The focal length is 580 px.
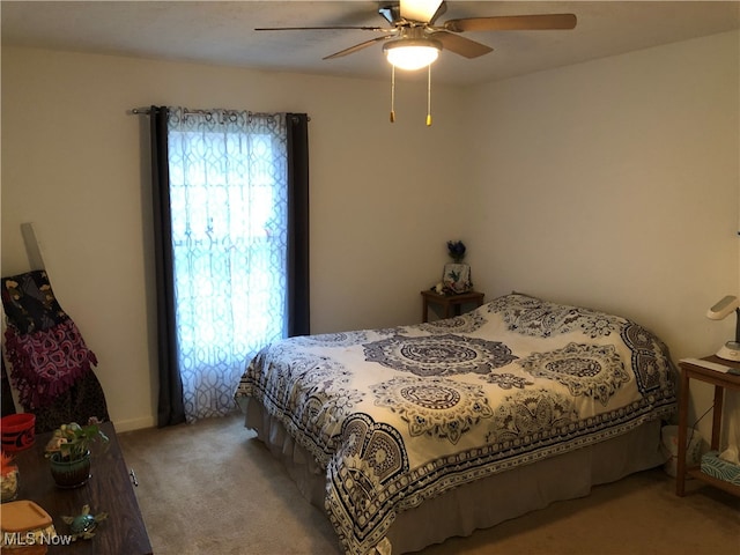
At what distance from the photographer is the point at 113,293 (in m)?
3.67

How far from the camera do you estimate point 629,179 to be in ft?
11.7

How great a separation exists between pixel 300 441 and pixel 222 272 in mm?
1478

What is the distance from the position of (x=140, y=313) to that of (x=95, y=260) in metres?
0.44

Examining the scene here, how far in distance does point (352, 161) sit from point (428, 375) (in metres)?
1.97

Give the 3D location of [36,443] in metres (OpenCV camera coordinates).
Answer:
(-1.50, 0.75, 2.60)

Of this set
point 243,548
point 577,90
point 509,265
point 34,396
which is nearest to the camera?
point 243,548

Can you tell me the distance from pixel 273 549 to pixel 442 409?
98 cm

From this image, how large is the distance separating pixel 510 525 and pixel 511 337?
1.32m

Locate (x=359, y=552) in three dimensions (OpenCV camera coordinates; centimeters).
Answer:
(-4, 109, 229)

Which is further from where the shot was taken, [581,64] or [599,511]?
[581,64]

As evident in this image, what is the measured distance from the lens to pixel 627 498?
119 inches

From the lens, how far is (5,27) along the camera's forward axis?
283cm

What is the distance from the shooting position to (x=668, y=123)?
334 centimetres

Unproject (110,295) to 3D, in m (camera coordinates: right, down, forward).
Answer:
(-1.65, 0.11, 3.66)

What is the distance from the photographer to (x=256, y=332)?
4.13m

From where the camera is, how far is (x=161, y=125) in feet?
11.7

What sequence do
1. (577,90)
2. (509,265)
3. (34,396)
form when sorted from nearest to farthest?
(34,396) → (577,90) → (509,265)

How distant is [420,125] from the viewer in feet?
15.1

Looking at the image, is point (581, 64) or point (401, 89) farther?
point (401, 89)

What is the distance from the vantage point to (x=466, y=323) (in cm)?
411

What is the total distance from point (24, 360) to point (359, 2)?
2.56 metres
